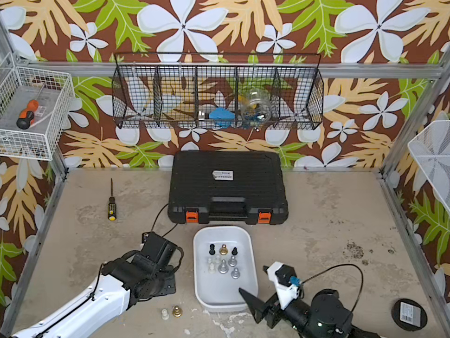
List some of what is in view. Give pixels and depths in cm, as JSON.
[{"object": "yellow black screwdriver", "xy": [112, 203], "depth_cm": 111.2}, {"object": "black tool case", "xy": [221, 185], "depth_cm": 110.7}]
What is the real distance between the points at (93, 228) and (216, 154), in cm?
47.8
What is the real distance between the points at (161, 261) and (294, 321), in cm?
29.1
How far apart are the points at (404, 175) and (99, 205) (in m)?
1.047
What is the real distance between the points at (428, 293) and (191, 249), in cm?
68.3
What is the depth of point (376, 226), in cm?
108.3
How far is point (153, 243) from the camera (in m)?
0.667
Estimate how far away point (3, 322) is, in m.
0.933
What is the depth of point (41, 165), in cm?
113.8
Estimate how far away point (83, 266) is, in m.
0.989
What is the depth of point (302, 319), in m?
0.670
